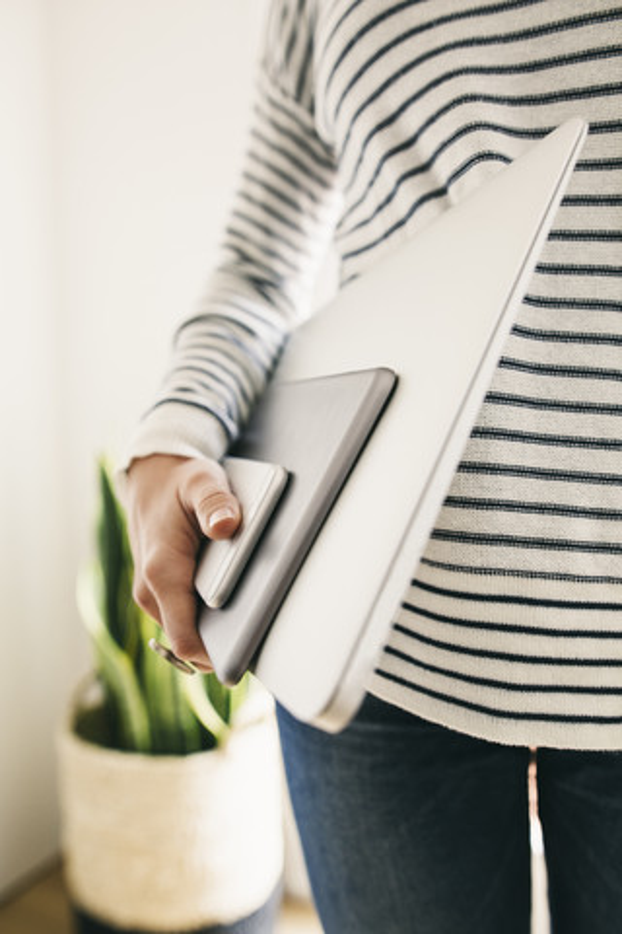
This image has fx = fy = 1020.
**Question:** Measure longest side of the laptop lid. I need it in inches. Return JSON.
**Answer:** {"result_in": 11.4}

